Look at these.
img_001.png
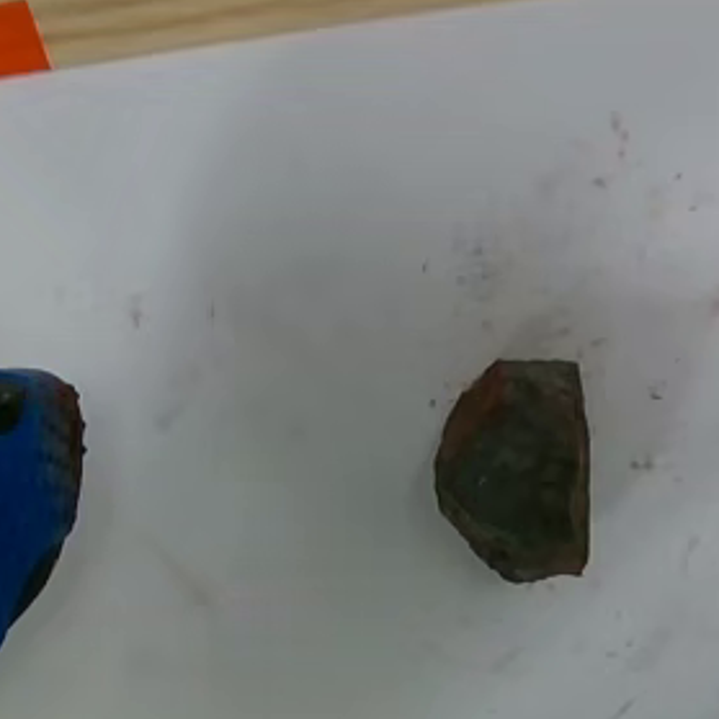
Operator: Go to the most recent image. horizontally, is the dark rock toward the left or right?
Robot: right
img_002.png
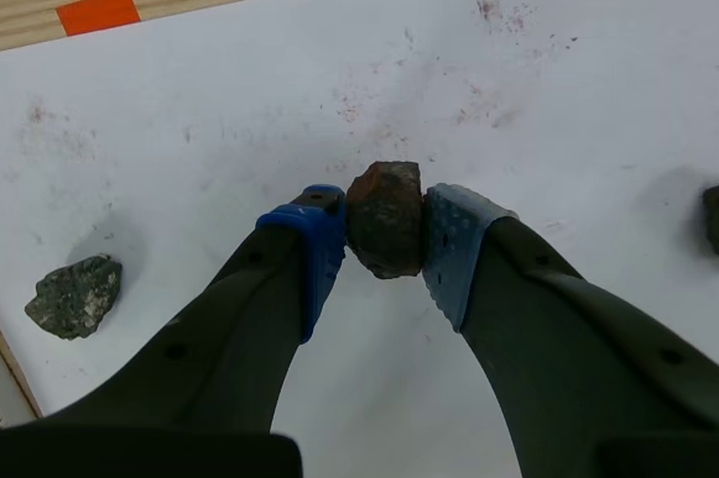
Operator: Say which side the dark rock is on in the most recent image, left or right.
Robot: left
